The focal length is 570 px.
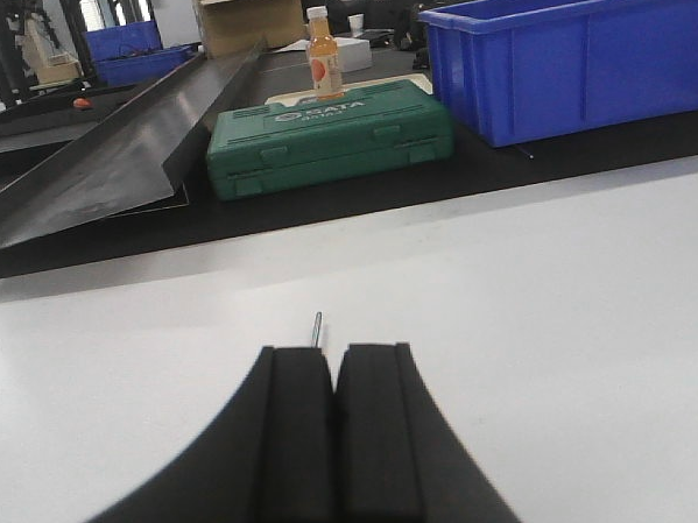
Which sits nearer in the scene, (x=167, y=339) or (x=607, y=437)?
(x=607, y=437)

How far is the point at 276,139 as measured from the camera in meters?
0.776

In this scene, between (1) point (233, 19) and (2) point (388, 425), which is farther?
(1) point (233, 19)

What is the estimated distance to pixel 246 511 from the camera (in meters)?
0.069

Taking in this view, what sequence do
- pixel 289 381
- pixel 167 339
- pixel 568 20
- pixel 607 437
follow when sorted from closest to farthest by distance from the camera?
pixel 289 381, pixel 607 437, pixel 167 339, pixel 568 20

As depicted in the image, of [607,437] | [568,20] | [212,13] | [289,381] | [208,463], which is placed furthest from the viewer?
[212,13]

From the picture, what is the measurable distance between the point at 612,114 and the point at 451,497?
850 mm

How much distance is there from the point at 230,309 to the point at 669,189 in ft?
1.766

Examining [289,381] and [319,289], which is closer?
[289,381]

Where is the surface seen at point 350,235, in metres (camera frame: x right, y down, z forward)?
(0.002, -0.033, 0.731)

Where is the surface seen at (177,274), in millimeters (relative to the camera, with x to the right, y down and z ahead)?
(-210, 16, 703)

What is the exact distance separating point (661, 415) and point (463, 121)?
0.632 meters

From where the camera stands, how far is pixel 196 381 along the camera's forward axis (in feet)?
1.648

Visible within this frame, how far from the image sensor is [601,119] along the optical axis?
81.2 cm

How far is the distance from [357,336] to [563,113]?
0.484 metres

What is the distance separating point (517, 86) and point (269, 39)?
2114 mm

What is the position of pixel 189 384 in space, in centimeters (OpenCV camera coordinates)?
(-13.8, 10.7, 50.0)

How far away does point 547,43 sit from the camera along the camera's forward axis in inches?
29.67

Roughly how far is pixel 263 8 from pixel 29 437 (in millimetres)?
2471

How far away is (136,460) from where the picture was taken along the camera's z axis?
1.405ft

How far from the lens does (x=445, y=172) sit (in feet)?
2.628

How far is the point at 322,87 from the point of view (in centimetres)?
122.1

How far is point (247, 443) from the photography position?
0.084 meters
